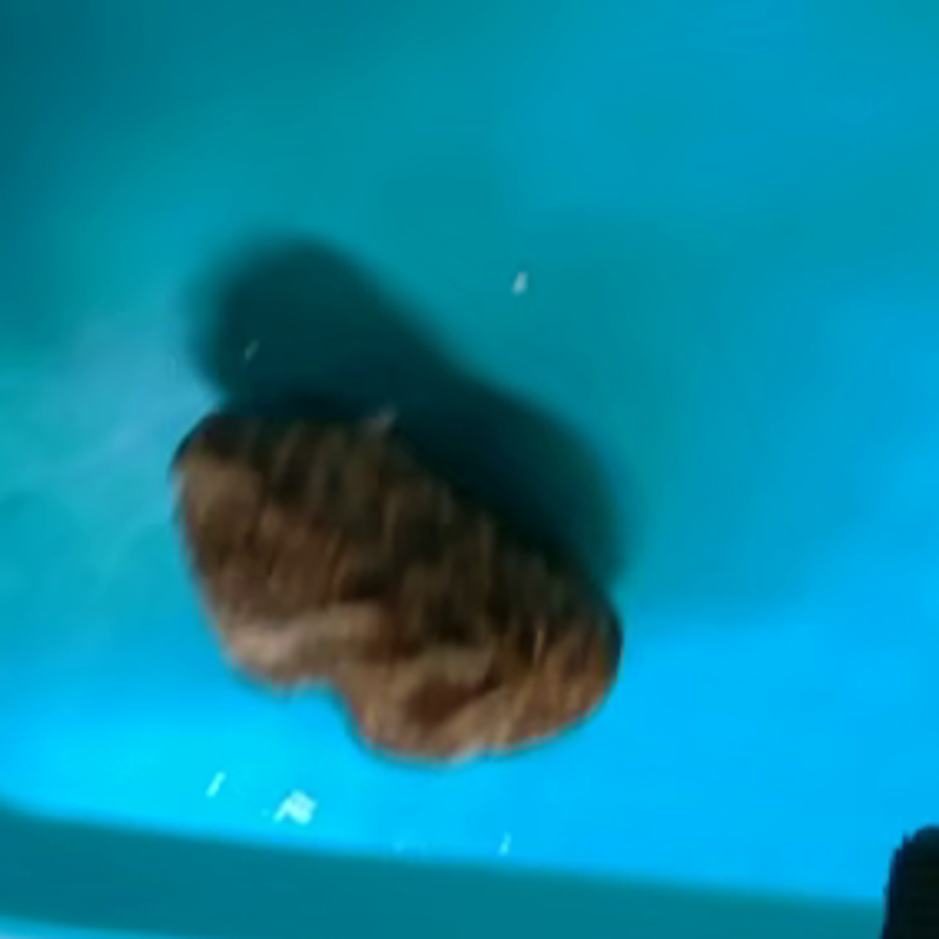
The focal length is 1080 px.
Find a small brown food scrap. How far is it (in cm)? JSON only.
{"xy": [383, 598], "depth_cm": 11.0}
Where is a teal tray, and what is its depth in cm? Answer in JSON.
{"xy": [861, 214], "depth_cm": 11.9}
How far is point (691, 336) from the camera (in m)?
0.127
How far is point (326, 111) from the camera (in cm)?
10.8
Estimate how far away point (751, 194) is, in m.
0.117
